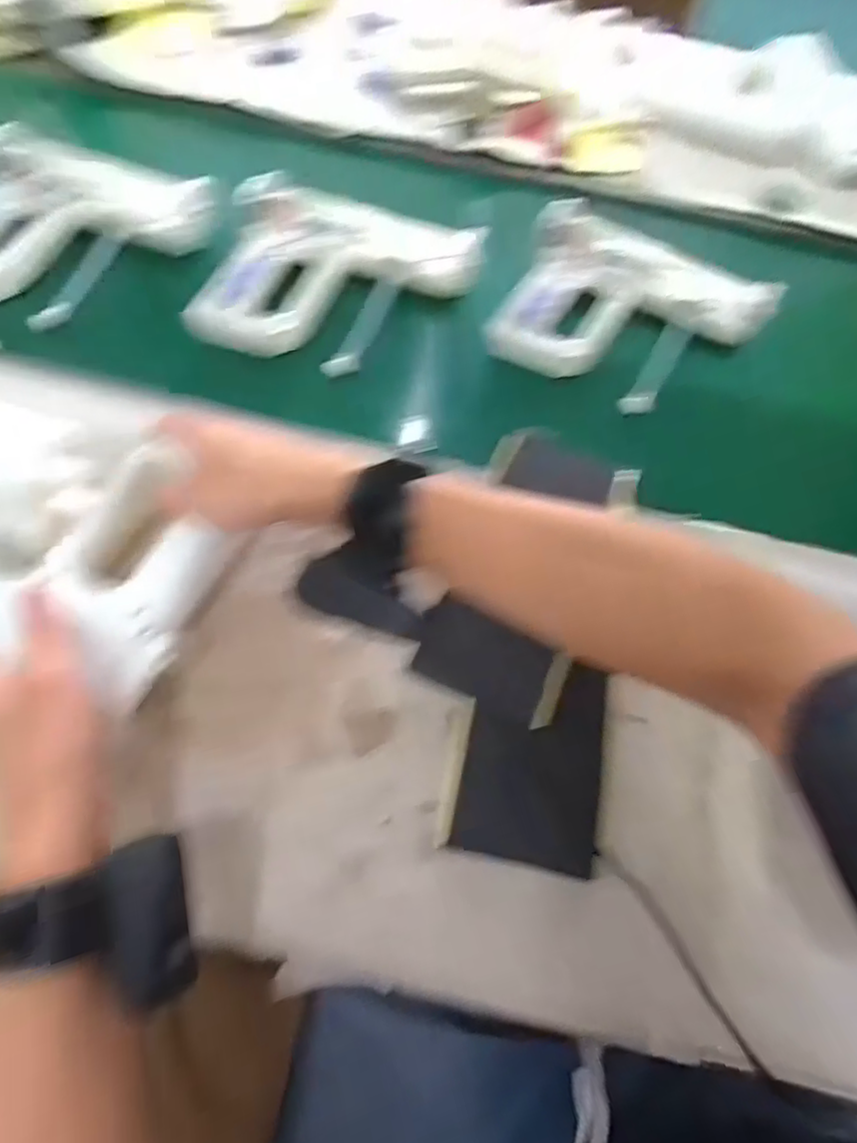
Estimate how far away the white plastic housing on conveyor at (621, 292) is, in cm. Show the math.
Edges: (537, 214), (775, 316)
Real span ≈ 23.1 cm
Span in pixels = √((775 − 537)² + (316 − 214)²) = 259 px
Focal length ≈ 620 px
Depth = focal length × real span / span in pixels = 620 × 23.1 / 259 = 55.3 cm
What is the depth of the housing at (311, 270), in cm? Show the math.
Edges: (232, 203), (480, 272)
Real span ≈ 23.2 cm
Span in pixels = √((480 − 232)² + (272 − 203)²) = 257 px
Depth = focal length × real span / span in pixels = 620 × 23.2 / 257 = 56.0 cm
